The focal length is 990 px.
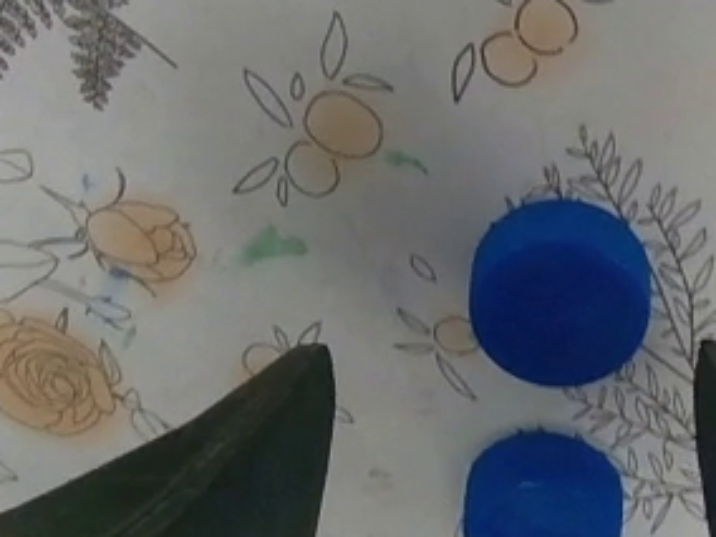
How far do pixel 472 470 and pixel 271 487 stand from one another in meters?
0.085

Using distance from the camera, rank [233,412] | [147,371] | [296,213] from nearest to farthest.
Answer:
1. [233,412]
2. [296,213]
3. [147,371]

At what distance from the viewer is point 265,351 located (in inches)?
7.40

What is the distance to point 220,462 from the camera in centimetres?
10.0

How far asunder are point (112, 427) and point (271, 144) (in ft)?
0.237

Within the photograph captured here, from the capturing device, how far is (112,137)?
17.2 centimetres

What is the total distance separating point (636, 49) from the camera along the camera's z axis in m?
0.145

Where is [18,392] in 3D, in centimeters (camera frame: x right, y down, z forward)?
(-6.5, 2.4, 20.5)

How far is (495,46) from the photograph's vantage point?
0.491 feet

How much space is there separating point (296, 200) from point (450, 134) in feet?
0.096

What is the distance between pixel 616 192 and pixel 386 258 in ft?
0.135

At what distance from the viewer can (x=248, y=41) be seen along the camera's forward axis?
0.158 meters

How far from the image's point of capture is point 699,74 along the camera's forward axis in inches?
5.67

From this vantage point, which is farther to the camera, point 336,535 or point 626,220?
point 336,535

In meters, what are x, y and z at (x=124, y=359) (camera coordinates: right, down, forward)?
(-0.043, 0.017, 0.195)

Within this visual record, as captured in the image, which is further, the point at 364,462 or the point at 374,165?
the point at 364,462

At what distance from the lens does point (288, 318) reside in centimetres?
18.3

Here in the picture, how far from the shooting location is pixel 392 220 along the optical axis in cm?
16.9

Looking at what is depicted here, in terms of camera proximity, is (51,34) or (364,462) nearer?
(51,34)

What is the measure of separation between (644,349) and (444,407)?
39 mm

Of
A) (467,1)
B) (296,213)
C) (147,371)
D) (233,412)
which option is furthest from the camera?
(147,371)

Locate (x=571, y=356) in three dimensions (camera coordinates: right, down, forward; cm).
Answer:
(3.5, 1.5, 16.0)
